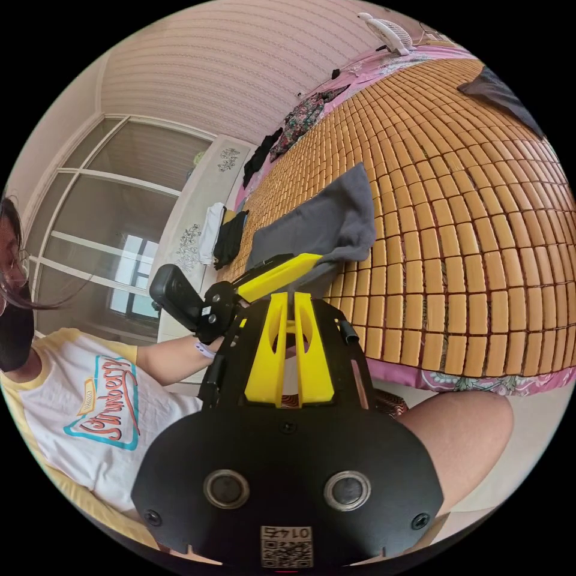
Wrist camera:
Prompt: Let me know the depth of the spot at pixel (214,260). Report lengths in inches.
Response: Approx. 34.9 inches

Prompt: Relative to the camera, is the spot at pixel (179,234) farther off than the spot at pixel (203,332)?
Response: Yes

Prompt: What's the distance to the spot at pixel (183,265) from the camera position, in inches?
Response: Approx. 45.0 inches

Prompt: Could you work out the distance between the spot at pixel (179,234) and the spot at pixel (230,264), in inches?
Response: Approx. 25.0 inches

